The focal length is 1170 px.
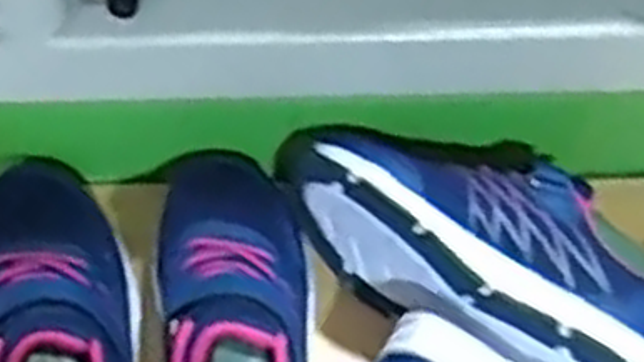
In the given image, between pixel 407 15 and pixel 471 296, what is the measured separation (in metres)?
0.135

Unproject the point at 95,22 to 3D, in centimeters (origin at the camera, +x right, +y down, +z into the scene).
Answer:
(-10.1, -7.1, 51.9)

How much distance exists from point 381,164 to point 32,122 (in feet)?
0.584

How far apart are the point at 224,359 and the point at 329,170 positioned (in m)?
0.113

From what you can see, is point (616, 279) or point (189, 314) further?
point (616, 279)

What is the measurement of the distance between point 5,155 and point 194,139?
0.322 ft

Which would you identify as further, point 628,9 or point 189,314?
point 628,9

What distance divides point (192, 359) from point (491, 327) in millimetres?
152

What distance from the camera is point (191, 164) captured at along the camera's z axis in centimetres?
61.1

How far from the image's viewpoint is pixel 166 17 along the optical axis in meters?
0.524

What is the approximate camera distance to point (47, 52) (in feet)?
1.682

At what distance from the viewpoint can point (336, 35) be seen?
0.537 m

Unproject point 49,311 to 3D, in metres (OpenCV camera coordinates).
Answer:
(-0.118, 0.057, 0.502)

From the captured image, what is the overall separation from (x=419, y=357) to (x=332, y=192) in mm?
91

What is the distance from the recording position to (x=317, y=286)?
0.600 metres

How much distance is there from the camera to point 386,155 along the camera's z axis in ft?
1.863

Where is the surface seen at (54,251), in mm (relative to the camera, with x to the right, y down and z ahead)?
(-130, 34, 559)

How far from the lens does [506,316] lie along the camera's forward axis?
1.832 ft

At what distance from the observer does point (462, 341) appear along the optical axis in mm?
540

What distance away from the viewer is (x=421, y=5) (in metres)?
0.551
